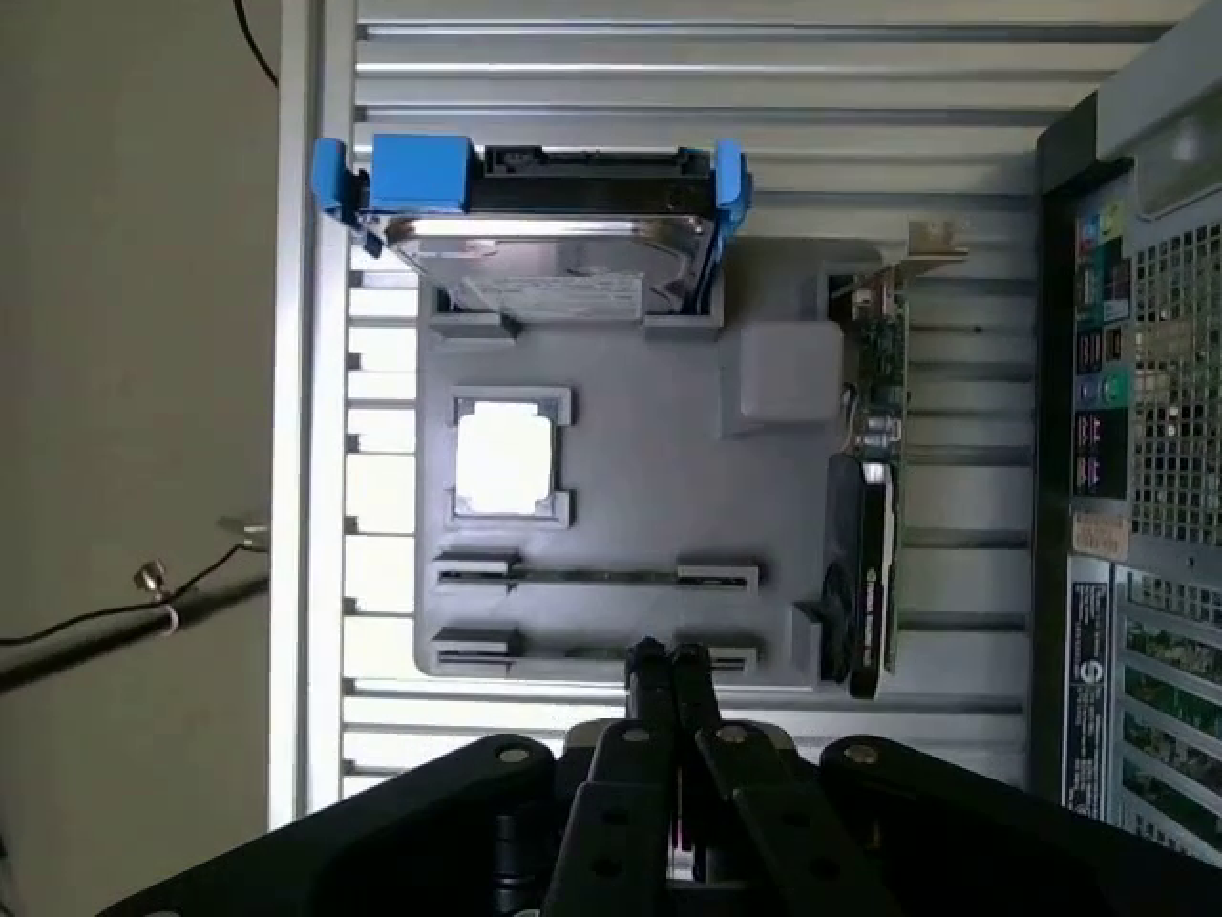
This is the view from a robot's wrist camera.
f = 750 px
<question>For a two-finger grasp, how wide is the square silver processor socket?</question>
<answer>0.046 m</answer>
